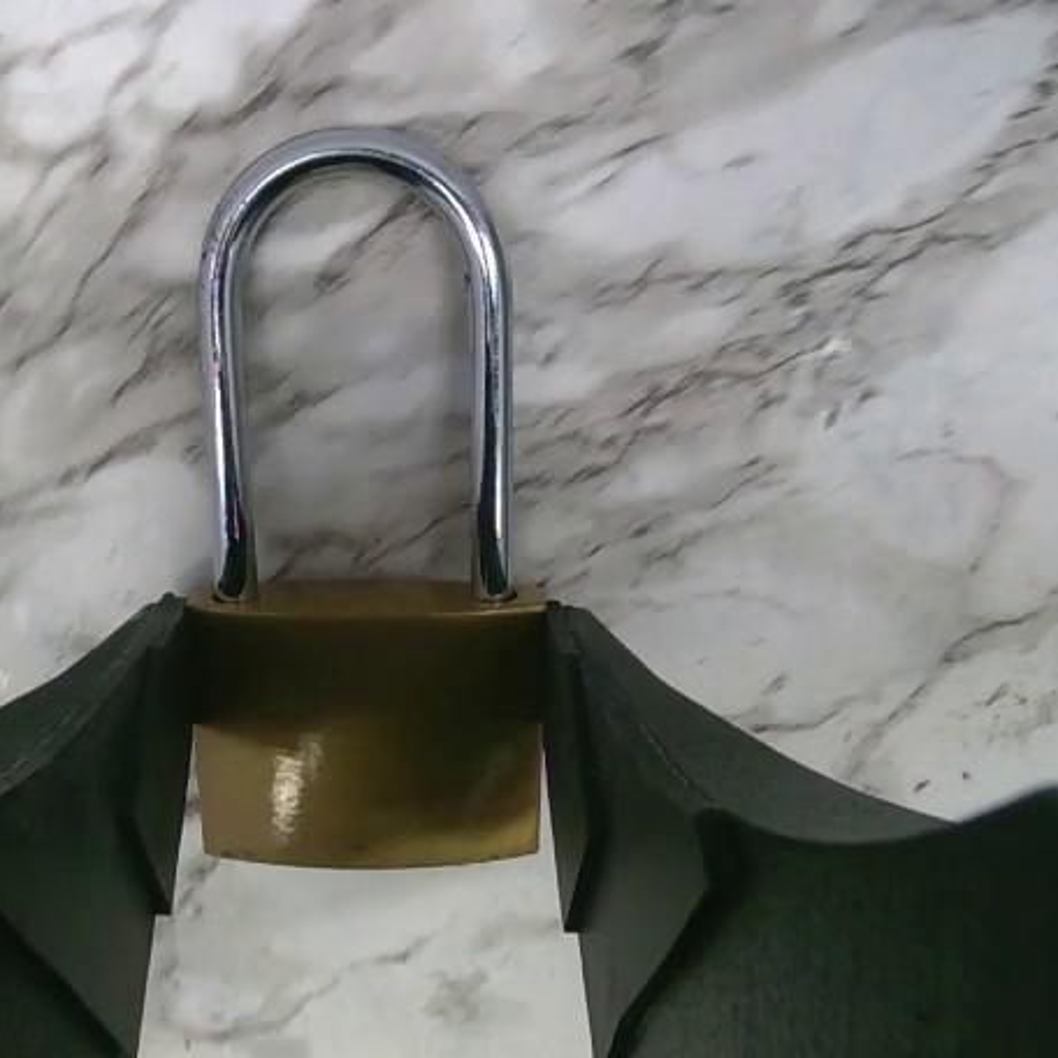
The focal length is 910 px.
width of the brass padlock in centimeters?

5

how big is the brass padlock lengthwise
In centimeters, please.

11

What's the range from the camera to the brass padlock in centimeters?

14

